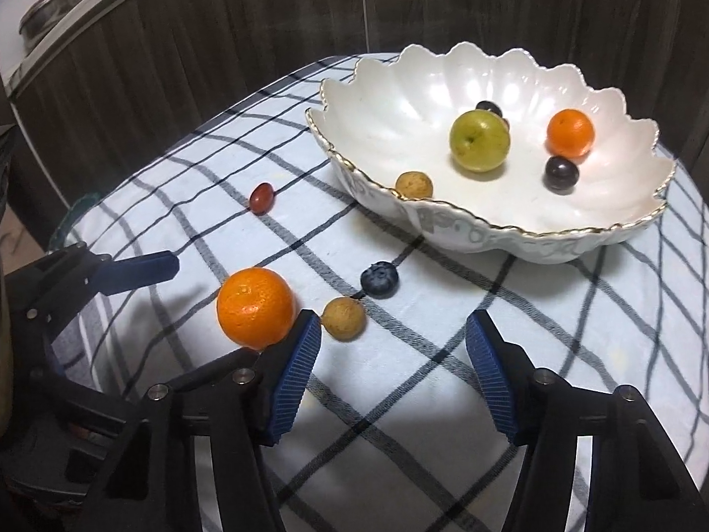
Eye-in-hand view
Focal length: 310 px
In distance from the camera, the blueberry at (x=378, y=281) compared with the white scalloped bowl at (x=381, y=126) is closer.
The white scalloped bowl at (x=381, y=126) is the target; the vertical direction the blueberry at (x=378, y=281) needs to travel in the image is up.
